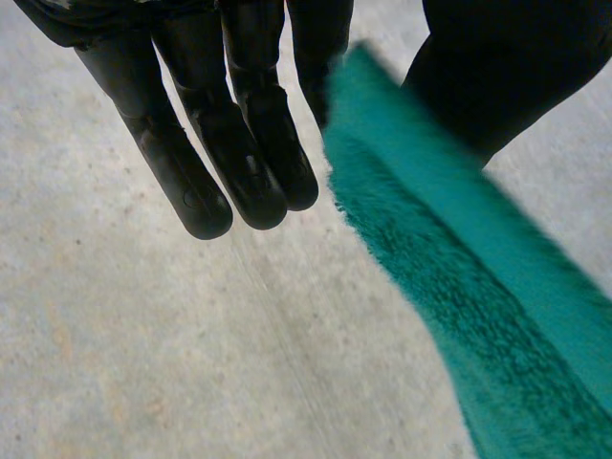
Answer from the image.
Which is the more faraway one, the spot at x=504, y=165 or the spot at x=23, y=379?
spot at x=504, y=165
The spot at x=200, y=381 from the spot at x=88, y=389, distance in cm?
18.2
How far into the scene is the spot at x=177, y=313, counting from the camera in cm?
69.3
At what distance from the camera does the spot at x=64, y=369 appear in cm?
62.6
